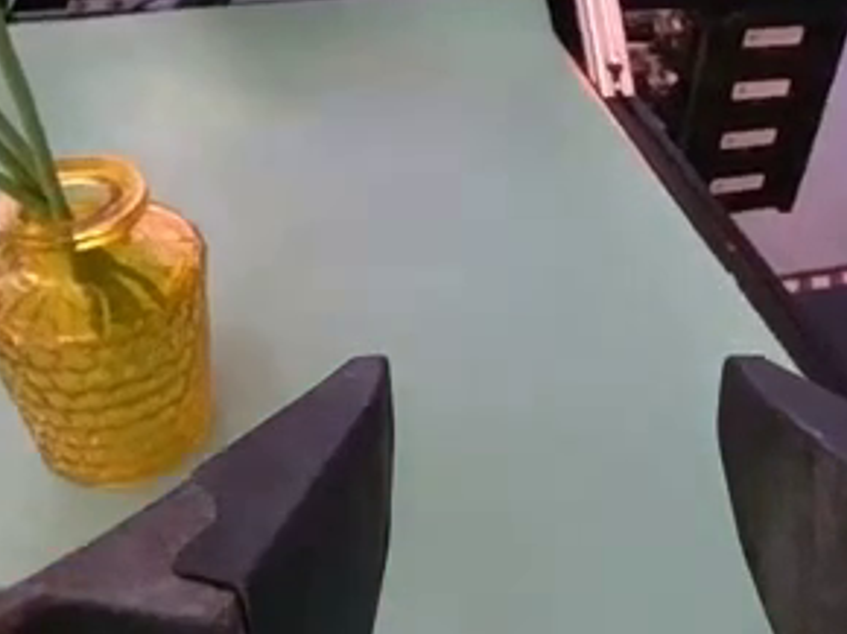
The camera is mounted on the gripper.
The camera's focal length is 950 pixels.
**What width must the gripper clear to close on the yellow vase?**
67 mm.

**Report the depth value at the yellow vase.**
276 mm.

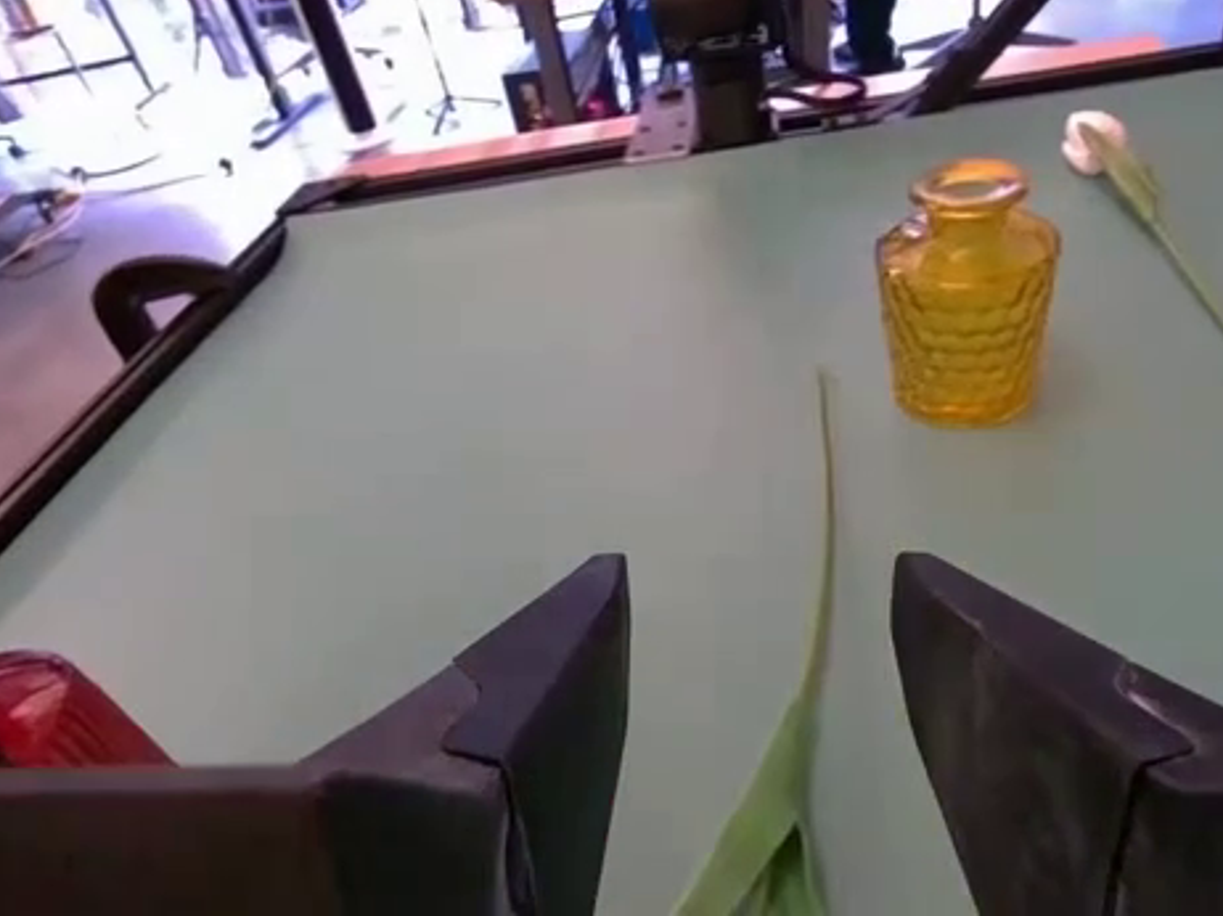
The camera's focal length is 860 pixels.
**Report the depth value at the red vase at x=11, y=708.**
177 mm.

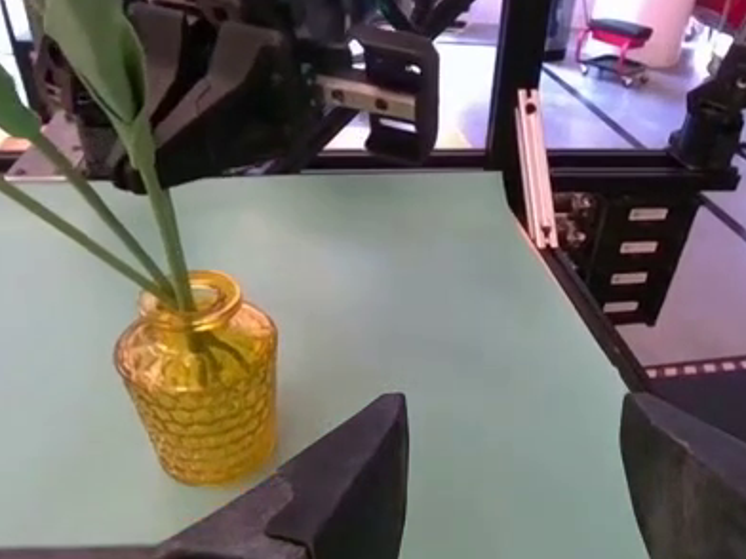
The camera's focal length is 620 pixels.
**Report the depth value at the yellow vase.**
275 mm.

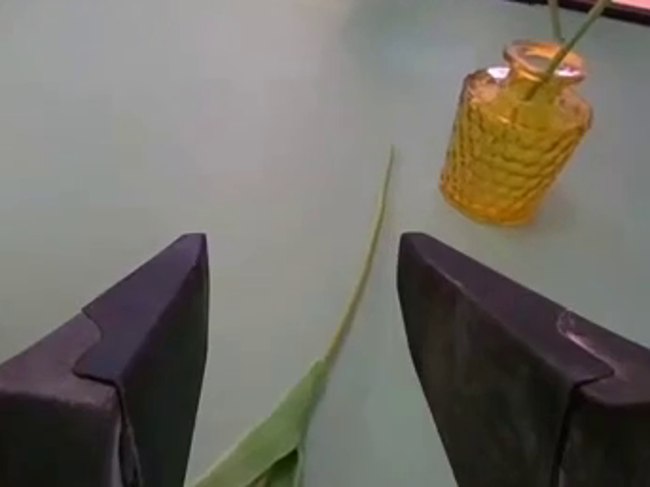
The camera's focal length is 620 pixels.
**Report the depth value at the yellow vase.**
332 mm.

